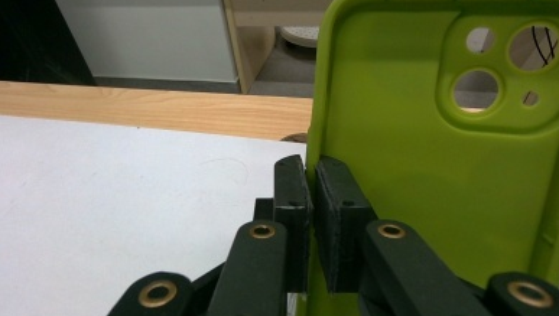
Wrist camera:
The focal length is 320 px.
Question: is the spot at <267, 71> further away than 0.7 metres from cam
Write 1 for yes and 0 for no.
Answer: 1

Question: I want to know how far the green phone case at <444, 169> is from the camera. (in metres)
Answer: Looks like 0.088 metres.

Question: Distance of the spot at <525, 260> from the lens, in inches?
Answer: About 3.3 inches.

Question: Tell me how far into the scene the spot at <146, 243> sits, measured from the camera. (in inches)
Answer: About 7.6 inches from the camera.

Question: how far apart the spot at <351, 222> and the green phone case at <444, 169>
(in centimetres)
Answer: That's roughly 3.7 centimetres.

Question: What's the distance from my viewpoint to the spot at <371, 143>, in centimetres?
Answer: It's roughly 9.3 centimetres from the lens.

